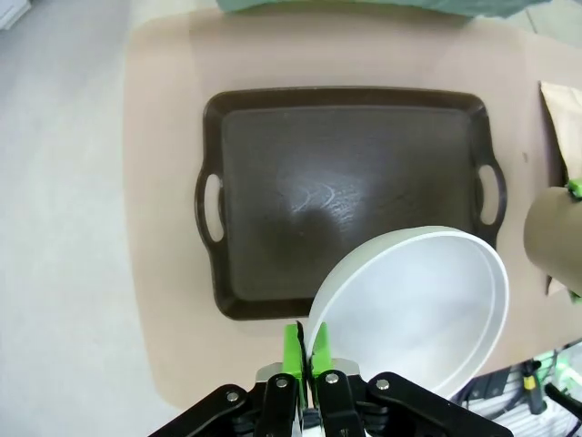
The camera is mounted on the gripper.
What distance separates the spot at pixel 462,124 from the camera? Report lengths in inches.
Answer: 17.8
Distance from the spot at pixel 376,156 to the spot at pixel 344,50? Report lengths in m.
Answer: 0.160
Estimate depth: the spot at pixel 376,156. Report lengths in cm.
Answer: 43.4
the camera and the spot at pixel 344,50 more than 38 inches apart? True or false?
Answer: False.
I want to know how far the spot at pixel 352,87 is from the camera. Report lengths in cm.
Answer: 42.0
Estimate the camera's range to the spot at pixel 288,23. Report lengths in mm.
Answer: 405
